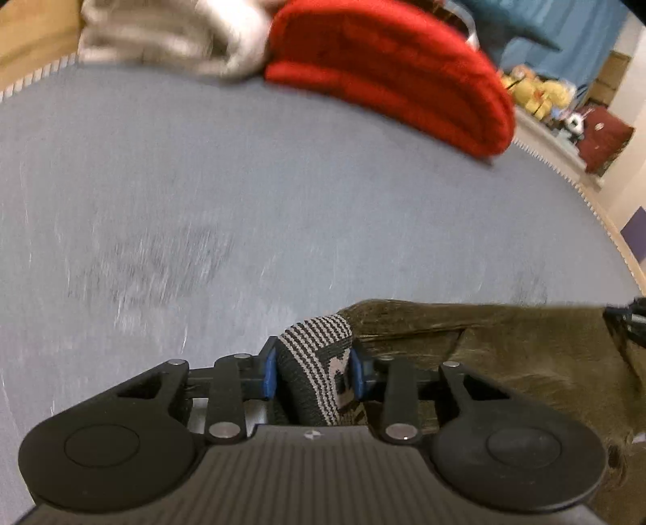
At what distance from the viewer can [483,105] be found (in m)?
0.45

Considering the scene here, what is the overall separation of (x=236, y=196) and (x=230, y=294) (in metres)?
0.10

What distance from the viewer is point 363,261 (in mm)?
246

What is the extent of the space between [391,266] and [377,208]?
0.254ft

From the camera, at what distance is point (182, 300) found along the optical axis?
0.573 ft

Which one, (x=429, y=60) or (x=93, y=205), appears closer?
(x=93, y=205)

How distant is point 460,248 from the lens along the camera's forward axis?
310 mm

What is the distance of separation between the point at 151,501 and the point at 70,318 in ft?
0.53

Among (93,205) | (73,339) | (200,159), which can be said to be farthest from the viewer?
(200,159)

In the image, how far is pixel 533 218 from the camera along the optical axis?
0.47 metres

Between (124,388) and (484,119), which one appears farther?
(484,119)

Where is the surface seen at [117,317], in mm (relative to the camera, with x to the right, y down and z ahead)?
(-121, 27, 152)

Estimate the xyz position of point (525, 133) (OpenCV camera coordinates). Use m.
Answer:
(0.853, -0.567, 0.910)

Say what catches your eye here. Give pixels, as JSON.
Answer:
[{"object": "pants", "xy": [525, 355]}]

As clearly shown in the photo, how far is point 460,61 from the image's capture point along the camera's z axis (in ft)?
1.26

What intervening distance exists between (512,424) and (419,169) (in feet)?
1.35

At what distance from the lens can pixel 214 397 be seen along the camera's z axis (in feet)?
0.24

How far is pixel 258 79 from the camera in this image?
0.46 meters
